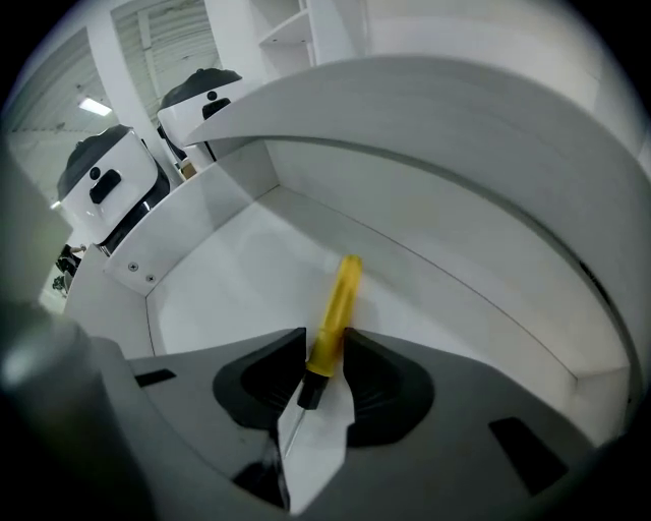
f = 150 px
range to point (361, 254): 5.1 inches
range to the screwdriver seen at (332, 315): 4.4 inches
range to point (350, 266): 4.6 inches
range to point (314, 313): 4.2 inches
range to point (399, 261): 4.8 inches
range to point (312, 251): 5.4 inches
